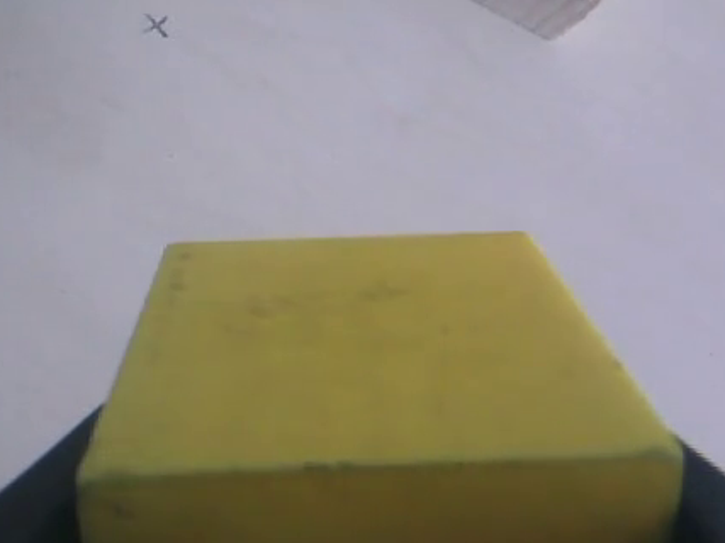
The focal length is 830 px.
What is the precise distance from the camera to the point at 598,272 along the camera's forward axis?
0.28m

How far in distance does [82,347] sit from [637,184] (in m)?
0.19

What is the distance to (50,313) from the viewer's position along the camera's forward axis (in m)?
0.28

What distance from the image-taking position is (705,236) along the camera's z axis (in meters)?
0.28

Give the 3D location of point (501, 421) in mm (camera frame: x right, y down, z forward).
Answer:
(14, 15, 85)

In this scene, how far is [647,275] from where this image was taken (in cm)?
28.4

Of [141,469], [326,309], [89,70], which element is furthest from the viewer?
[89,70]

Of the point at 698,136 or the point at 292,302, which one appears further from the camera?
the point at 698,136

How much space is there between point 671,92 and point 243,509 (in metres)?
0.25

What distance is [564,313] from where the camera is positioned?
107 millimetres

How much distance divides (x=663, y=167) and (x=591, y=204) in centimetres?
2.7

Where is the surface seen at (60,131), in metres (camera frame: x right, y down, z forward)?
(-0.101, -0.047, 0.278)

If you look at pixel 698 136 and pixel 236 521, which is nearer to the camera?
pixel 236 521

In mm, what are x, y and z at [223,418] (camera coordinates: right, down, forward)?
(-14, 15, 85)

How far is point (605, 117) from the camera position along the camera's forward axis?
0.28 metres

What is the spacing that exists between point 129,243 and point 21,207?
38 millimetres

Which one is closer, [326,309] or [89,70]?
[326,309]

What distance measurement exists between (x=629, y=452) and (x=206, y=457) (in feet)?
0.13

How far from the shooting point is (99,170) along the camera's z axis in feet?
0.92

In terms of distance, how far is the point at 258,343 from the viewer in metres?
0.10

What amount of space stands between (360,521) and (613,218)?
0.22 metres

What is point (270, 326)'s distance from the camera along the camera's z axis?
0.10 meters

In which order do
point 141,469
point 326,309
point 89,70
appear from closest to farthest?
point 141,469, point 326,309, point 89,70
